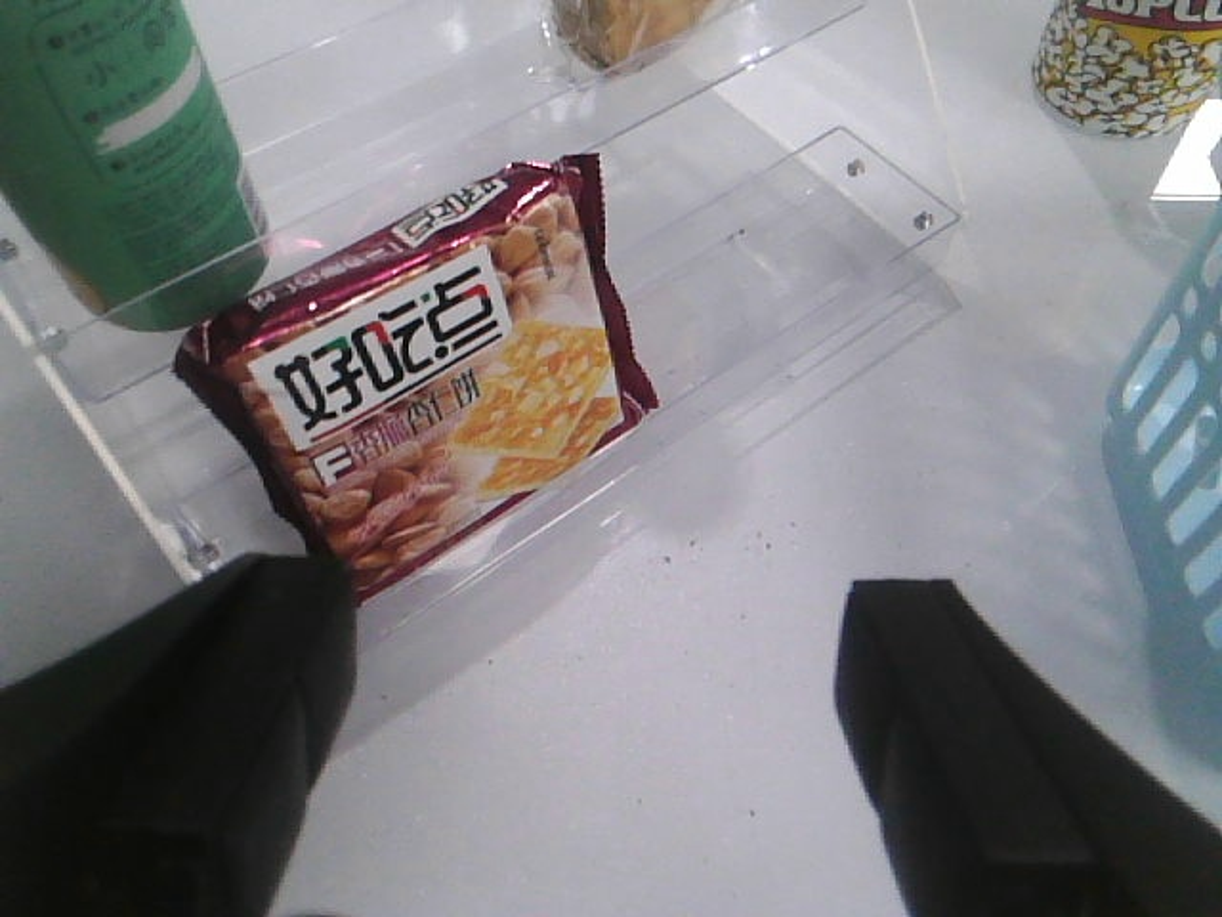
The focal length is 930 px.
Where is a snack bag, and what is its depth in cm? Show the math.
Position in the image: (405, 386)
Endpoints: (261, 474), (608, 276)
Size in the image = √((608 - 261)² + (474 - 276)²) = 400 px
Physical size ≈ 13.4 cm
Depth = focal length × physical size / size in the image = 930 × 13.4 / 400 = 31.2 cm
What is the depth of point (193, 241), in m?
0.281
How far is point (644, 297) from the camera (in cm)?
44.5
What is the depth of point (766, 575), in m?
0.369
